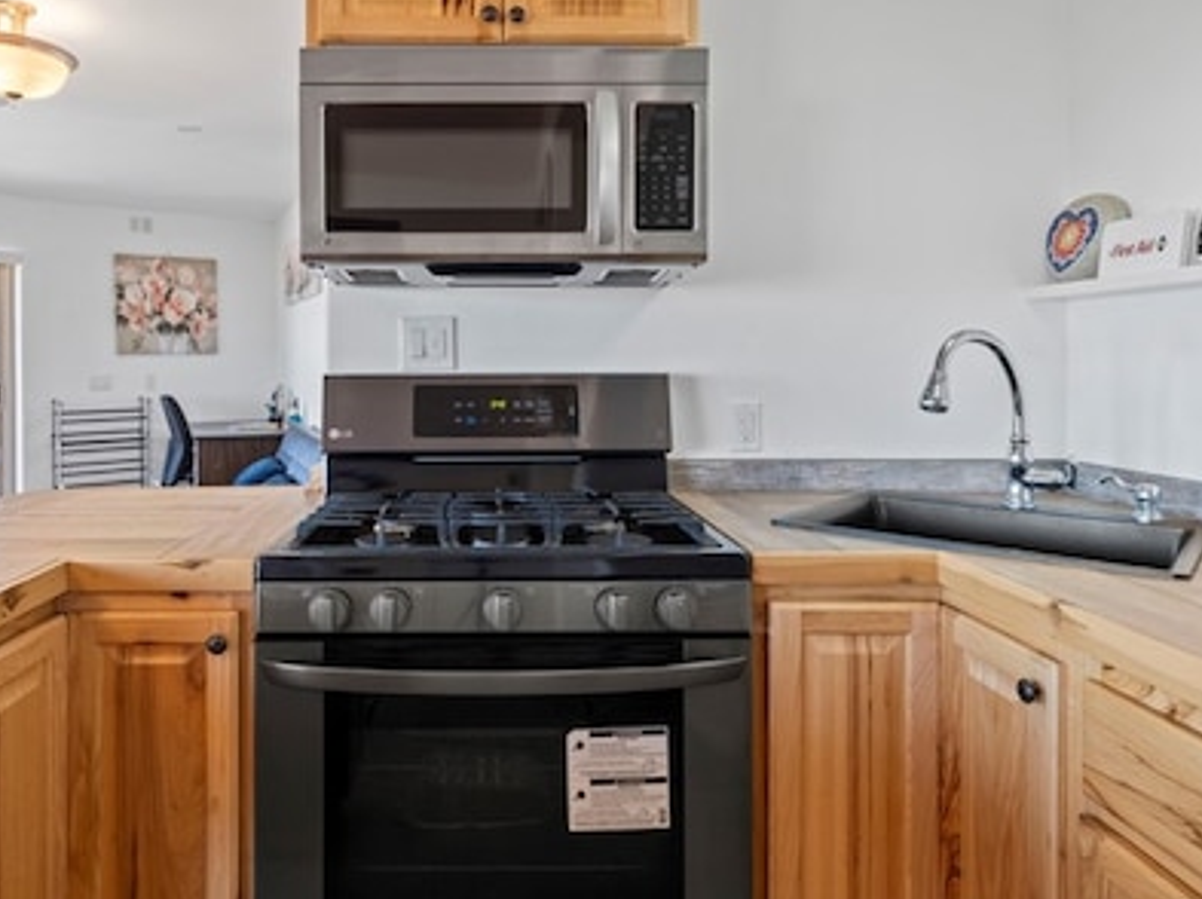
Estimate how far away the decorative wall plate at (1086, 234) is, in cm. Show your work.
Opposite edges: (1106, 193), (1054, 280)
Physical size ≈ 21.4 cm
Size in pixels = √((1106 − 1054)² + (280 − 193)²) = 101 px
Focal length ≈ 840 px
Depth = focal length × physical size / size in pixels = 840 × 21.4 / 101 = 178.0 cm
